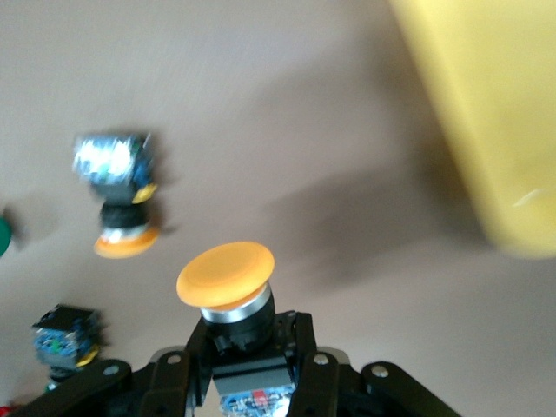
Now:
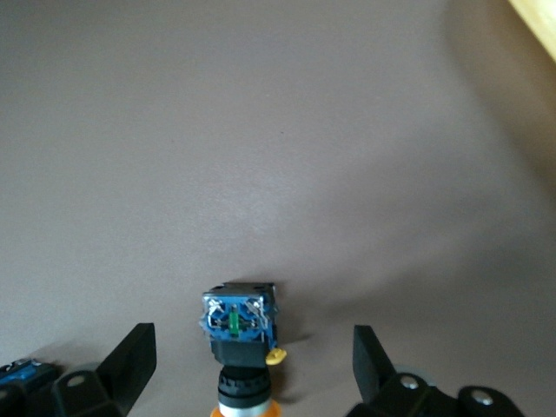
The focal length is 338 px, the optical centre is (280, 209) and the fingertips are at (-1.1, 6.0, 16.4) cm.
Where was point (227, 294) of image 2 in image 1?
[99, 143]
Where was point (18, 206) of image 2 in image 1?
out of view
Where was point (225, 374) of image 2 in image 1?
[105, 207]
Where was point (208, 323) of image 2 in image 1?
[82, 169]
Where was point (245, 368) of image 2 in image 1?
[119, 203]
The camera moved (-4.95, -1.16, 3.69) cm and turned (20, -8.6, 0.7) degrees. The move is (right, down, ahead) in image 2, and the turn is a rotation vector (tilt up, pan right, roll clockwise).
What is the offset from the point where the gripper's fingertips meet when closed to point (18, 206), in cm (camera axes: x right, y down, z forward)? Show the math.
In image 1: out of view, so can't triangulate
Depth ≈ 23.7 cm
Right of the camera ≈ -18.6 cm
Down from the camera ≈ -0.3 cm
Offset = (right, down, depth) − fingertips = (-18.6, -0.3, 23.7) − (-1.1, 6.0, 16.4) = (-17.5, -6.3, 7.3) cm
Between the fingers? no
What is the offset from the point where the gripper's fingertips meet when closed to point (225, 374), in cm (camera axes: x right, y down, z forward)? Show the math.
In image 1: (105, 207)
Lens distortion: small
Corrected for the turn = (105, 207) rotated by (-20, 8.6, -0.7) degrees = (158, 328)
Shift in x = 158 − 225 = -67 px
Pixels from centre = 158 − 280 = -122 px
Depth = (focal length × move right − pixels from centre × move ahead) / shift = (338 × (-4.95) − (-122) × 3.69) / (-67) = (-1673.1 − (-450.18)) / (-67) = -1222.92 / (-67) = 18.3 cm
Right of the camera = (x − centre x) × depth / focal length = (225 − 280) × 18.3 / 338 = -3.0 cm
Down from the camera = (y − centre y) × depth / focal length = (374 − 209) × 18.3 / 338 = 8.9 cm
Offset = (right, down, depth) − fingertips = (-3.0, 8.9, 18.3) − (-1.1, 6.0, 16.4) = (-1.9, 2.9, 1.9) cm
Between the fingers? no
